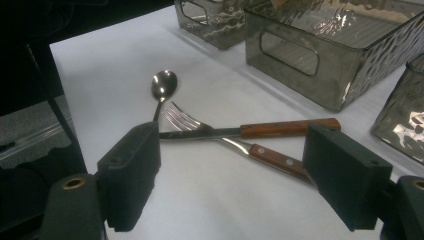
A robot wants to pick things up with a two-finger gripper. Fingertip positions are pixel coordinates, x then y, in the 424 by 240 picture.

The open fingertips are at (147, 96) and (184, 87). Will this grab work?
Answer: No

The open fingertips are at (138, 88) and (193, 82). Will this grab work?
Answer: Yes

